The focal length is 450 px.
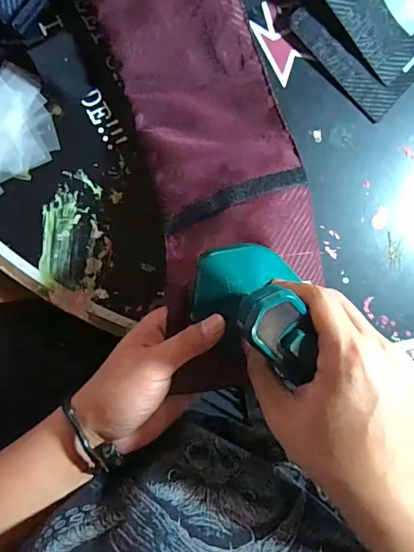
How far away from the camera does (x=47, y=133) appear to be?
0.454m

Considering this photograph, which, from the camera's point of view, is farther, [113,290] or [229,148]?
[113,290]

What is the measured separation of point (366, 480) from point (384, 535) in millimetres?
38

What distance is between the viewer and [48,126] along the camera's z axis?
0.453 metres

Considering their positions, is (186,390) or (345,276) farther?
(345,276)

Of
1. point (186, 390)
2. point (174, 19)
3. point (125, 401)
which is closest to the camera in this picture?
point (125, 401)

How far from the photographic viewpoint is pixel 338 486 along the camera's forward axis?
10.58 inches

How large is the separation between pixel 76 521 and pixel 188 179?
0.895ft

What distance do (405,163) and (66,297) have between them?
0.375m

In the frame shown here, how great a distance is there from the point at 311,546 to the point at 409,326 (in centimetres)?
25.3

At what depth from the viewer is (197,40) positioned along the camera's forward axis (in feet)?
1.345

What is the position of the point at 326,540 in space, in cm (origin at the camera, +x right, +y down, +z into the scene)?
(7.8, 17.1, 29.8)

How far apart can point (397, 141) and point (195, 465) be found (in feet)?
1.207

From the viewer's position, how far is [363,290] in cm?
46.4

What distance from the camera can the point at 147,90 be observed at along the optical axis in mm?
427

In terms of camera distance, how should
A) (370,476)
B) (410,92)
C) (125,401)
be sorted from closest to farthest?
(370,476) < (125,401) < (410,92)

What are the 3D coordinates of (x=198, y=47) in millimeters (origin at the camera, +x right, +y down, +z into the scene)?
(-8, -215, 412)

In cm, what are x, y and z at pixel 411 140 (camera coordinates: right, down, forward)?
(21.4, -14.2, 45.8)

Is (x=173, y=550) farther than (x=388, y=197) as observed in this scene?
No

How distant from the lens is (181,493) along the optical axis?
0.313m

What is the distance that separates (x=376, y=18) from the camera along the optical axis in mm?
438

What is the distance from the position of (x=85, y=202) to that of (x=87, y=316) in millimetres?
115

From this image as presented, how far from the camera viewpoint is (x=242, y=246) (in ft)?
1.096
